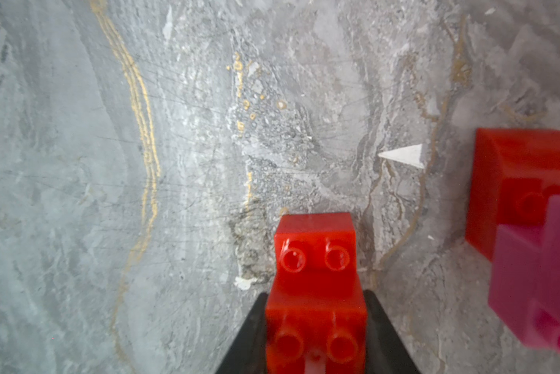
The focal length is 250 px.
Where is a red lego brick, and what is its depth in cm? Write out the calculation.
Pixel: (315, 238)
Opposite edges: (274, 244), (355, 241)
Size in pixels = √((355 - 274)² + (244 - 241)²) = 81 px
Real size ≈ 2.9 cm
Distance = focal length · real size / size in pixels = 250 · 2.9 / 81 = 9.0 cm
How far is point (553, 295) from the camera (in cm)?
7.5
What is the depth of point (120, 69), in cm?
10.8
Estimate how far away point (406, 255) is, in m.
0.12
